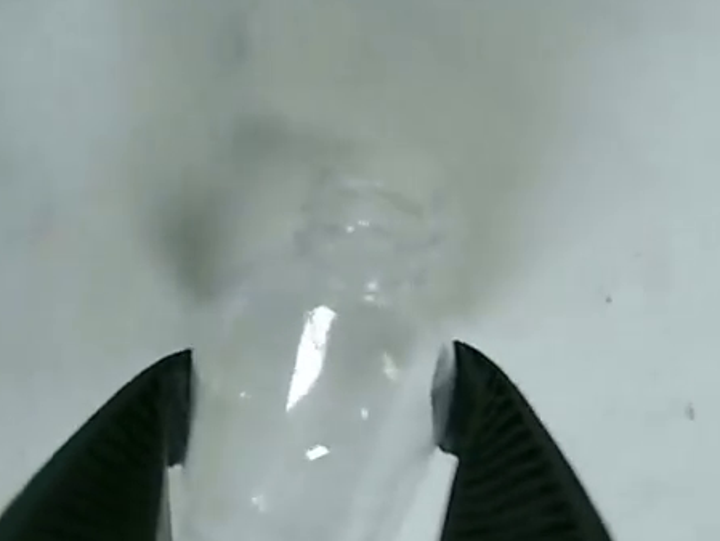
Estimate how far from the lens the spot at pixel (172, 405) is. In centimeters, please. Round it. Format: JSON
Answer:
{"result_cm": 12}
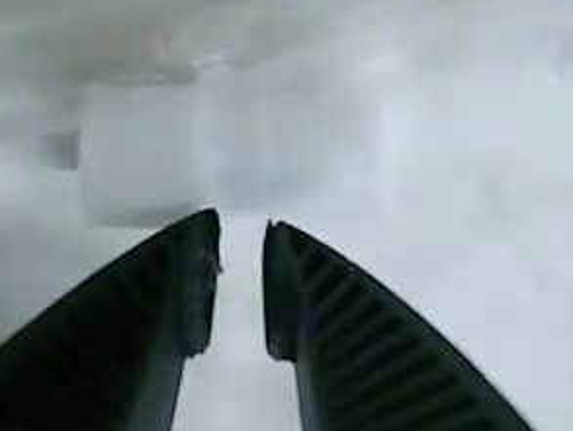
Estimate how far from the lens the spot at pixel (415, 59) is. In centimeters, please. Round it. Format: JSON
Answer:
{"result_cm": 14}
